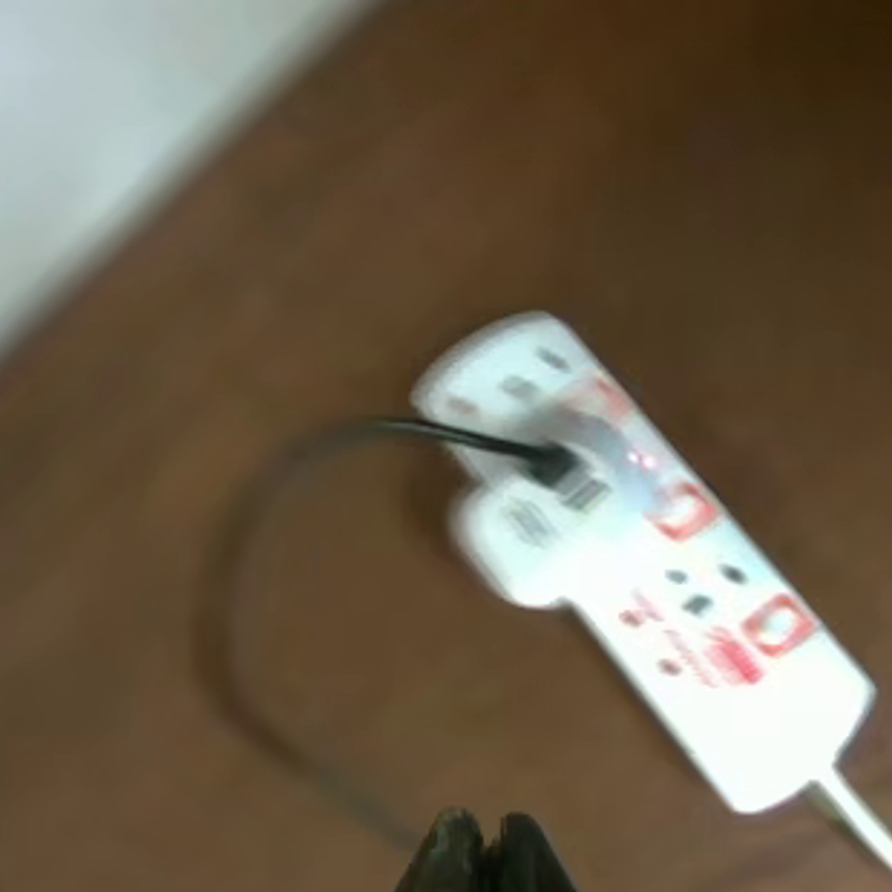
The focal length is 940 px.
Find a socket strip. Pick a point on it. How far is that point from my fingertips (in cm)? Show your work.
Where the fingertips would meet: at (493, 858), depth ≈ 9.5 cm
Socket strip: at (717, 643), depth ≈ 34.2 cm
Ahead = object depth - fingertip depth = 34.2 - 9.5 = 24.7 cm
Right of the fingertips ≈ 8.2 cm
Down from the fingertips ≈ 1.2 cm
Straight-line distance = sqrt(ahead^2 + right^2 + down^2) = sqrt(24.7^2 + 8.2^2 + 1.2^2) = 26.1 cm
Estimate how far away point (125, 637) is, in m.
0.43
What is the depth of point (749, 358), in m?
0.38
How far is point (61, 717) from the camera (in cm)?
43.6
